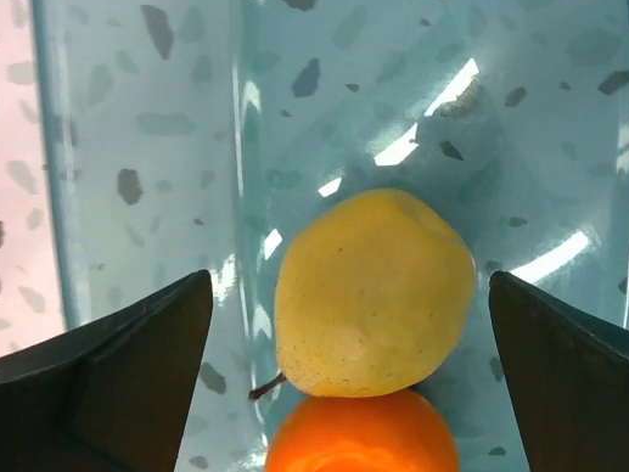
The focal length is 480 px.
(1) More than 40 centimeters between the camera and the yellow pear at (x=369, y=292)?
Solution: no
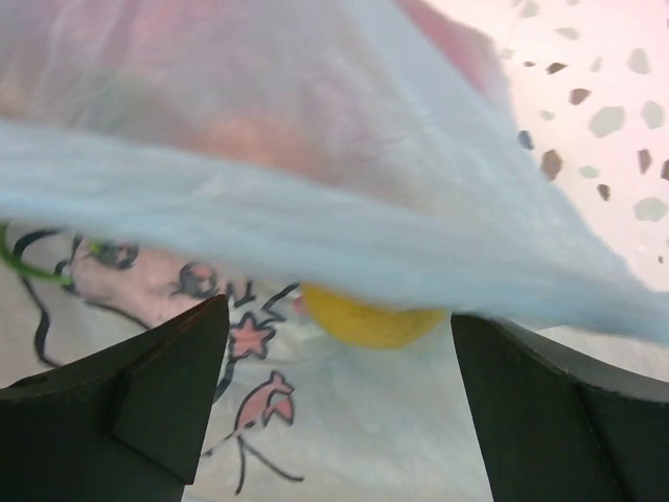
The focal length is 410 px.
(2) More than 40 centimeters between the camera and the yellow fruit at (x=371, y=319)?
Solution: no
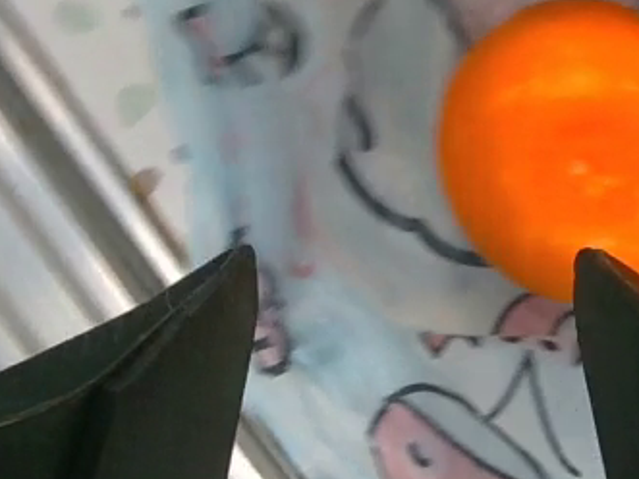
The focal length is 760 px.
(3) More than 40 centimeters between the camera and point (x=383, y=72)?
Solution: no
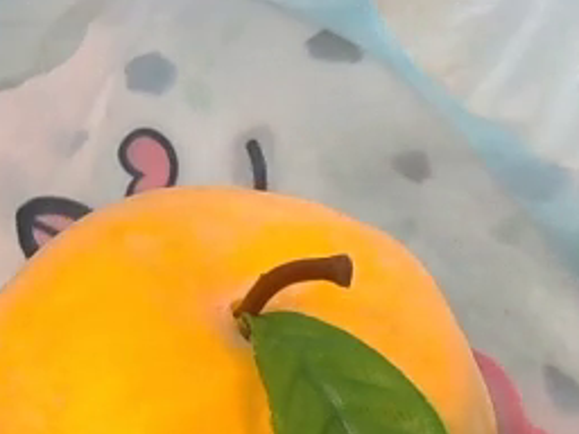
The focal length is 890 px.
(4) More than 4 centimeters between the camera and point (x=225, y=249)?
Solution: yes
